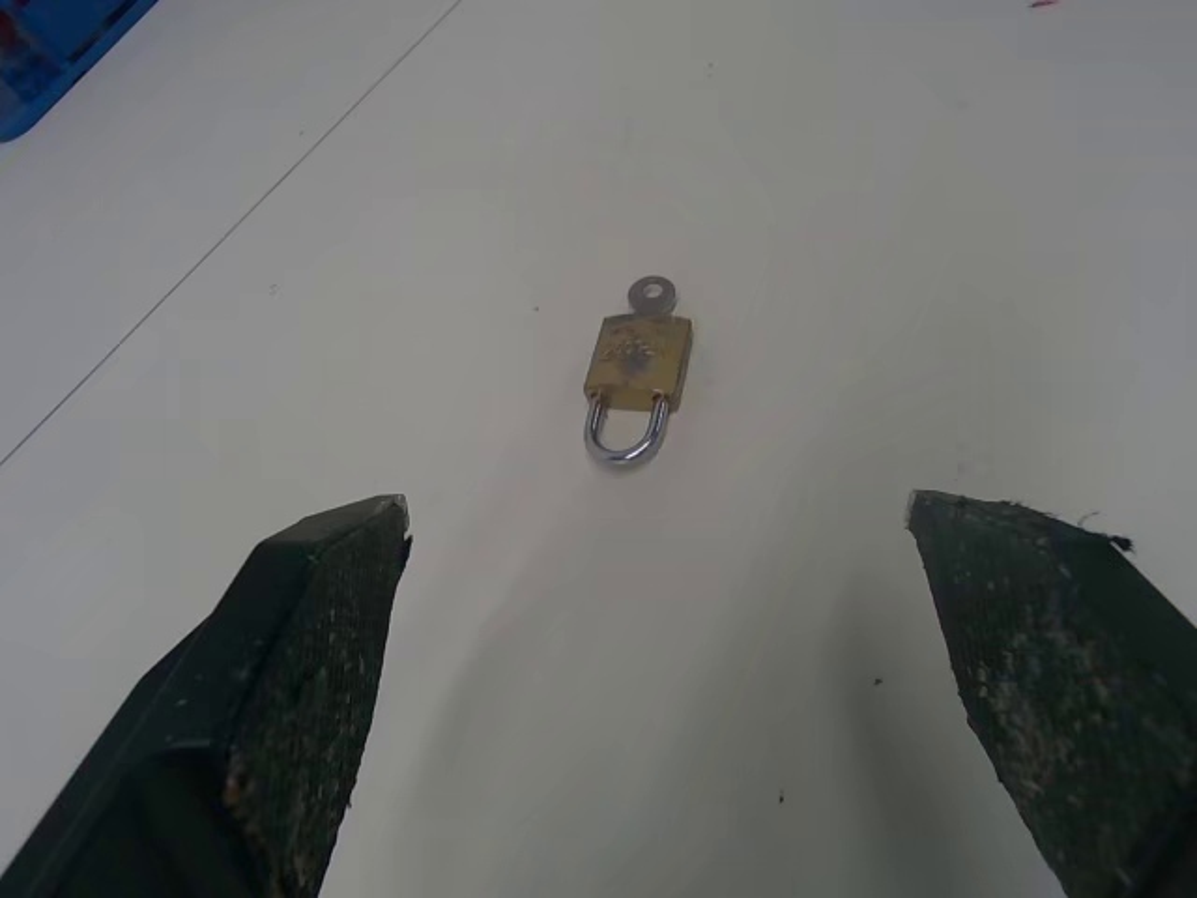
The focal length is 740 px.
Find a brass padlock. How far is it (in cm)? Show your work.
Pixel: (642, 354)
Edge pixels: (586, 377), (680, 396)
Size in pixels = √((680 − 586)² + (396 − 377)²) = 96 px
Real size ≈ 2.3 cm
Depth = focal length × real size / size in pixels = 740 × 2.3 / 96 = 17.7 cm
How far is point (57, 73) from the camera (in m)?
0.44
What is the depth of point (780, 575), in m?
0.15
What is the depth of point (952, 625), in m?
0.09
